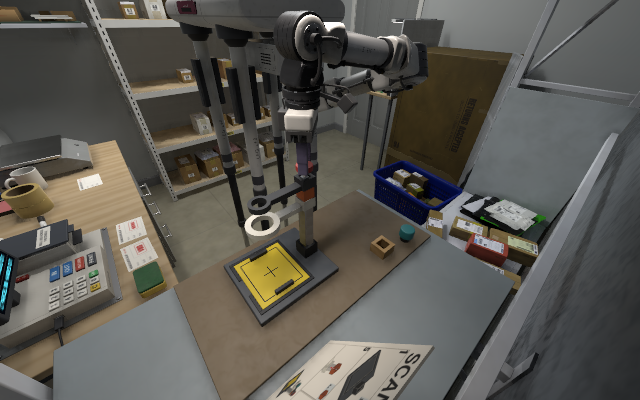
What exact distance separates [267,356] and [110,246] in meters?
0.731

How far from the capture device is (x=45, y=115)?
5.874 feet

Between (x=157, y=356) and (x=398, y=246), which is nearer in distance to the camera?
(x=157, y=356)

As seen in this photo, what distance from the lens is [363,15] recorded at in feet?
8.986

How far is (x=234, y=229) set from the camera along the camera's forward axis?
6.553 ft

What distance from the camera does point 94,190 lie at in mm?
1108

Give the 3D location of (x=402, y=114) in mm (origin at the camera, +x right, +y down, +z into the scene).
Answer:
(738, -765, 2179)

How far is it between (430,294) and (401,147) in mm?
1931

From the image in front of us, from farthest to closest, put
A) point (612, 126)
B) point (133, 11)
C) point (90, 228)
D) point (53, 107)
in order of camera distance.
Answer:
point (53, 107)
point (133, 11)
point (612, 126)
point (90, 228)

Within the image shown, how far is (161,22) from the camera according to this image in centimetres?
164.6

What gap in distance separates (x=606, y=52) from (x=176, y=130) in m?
3.297

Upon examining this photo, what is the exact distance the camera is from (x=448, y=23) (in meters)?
2.156

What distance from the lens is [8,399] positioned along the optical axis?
1.257 ft

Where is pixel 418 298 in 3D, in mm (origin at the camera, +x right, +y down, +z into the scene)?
(241, 241, 595)

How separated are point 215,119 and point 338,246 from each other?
2.488 ft

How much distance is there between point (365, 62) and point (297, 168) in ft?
0.800

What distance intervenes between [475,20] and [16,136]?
3.616 meters

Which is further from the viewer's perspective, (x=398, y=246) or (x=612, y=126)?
(x=612, y=126)

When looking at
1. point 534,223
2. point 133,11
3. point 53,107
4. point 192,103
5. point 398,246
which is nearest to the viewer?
point 398,246

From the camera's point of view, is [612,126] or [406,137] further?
[406,137]

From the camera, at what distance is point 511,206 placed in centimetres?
151.1

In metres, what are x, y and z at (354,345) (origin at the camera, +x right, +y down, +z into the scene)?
(0.057, 0.240, 0.403)

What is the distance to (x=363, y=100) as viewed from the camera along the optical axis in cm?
318.8
